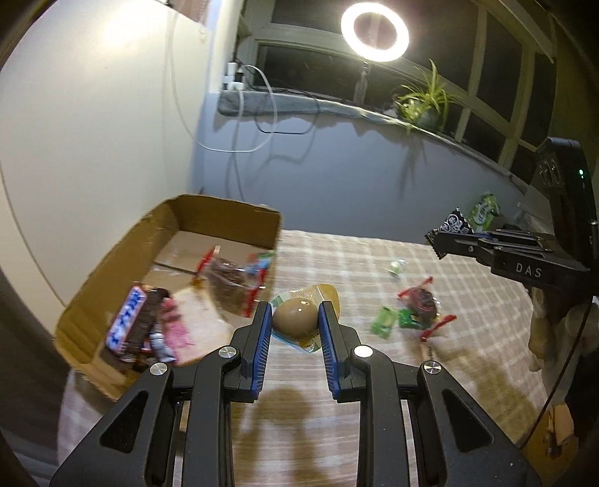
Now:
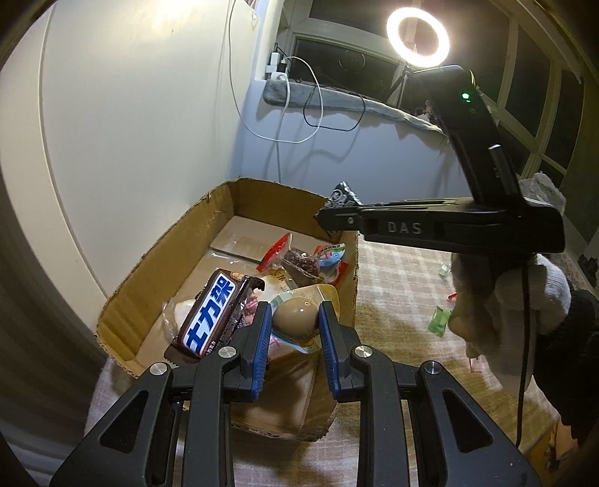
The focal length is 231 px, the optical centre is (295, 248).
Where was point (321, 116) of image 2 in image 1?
[275, 122]
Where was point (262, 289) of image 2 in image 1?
[171, 298]
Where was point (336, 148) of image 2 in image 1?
[293, 152]
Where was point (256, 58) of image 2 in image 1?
[210, 71]
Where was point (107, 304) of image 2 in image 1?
[62, 315]
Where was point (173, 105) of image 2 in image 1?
[116, 134]
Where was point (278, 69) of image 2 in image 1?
[235, 79]
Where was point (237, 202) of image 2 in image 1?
[181, 218]
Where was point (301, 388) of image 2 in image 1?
hidden
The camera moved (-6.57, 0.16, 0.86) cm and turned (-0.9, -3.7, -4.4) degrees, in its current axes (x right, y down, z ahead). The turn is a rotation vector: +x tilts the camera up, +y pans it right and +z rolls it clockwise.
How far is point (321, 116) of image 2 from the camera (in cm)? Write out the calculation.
In image 1: (275, 122)
Lens distortion: too large to triangulate
Estimated depth ≈ 59.5 cm
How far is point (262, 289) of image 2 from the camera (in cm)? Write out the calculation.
In image 1: (171, 298)
Lens distortion: too large to triangulate
Estimated depth ≈ 15.4 cm
